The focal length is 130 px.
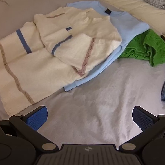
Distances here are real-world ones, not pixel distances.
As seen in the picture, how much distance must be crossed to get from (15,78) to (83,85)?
0.275 meters

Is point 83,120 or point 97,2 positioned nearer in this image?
point 83,120

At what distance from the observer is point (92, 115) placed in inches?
18.59

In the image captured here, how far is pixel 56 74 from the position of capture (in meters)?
0.524

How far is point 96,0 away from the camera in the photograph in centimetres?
71.5

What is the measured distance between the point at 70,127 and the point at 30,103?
0.185m

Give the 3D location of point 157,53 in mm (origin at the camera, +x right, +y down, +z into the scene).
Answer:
(316, -119, 497)

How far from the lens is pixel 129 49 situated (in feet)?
1.690

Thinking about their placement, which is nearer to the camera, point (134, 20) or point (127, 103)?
point (127, 103)

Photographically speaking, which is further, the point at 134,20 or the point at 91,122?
the point at 134,20

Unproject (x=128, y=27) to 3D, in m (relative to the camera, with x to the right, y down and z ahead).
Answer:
(0.202, -0.246, 0.542)

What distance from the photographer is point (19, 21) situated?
684 mm

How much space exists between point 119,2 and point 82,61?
487 mm

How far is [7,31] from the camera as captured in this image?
0.647m

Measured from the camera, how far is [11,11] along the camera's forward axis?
774 millimetres

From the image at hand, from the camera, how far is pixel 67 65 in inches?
21.05

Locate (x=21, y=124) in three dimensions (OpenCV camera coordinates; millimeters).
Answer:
(-40, 28, 79)

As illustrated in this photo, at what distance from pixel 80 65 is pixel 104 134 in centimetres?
27.1

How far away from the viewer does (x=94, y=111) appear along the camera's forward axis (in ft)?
1.563

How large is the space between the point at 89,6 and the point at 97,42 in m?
0.332

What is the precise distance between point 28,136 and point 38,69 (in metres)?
0.473
